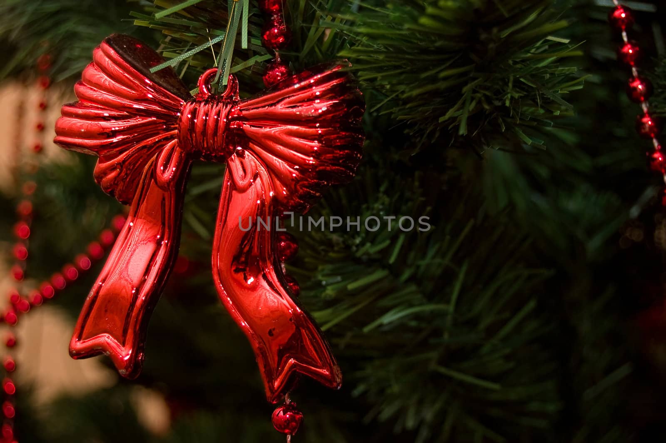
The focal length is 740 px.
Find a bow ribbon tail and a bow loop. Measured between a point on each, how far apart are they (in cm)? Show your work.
Bow ribbon tail: at (264, 282), depth ≈ 19.7 cm
Bow loop: at (122, 114), depth ≈ 20.8 cm
Offset across the image ≈ 6.2 cm
Depth offset = 20.8 − 19.7 = 1.1 cm
Straight-line distance = √(offset across the image² + depth offset²) = √(6.2² + 1.1²) = 6.3 cm
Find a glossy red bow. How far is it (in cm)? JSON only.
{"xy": [252, 189], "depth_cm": 19.9}
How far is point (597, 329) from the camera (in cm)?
27.9
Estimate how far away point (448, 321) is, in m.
0.237
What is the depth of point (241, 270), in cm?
19.9
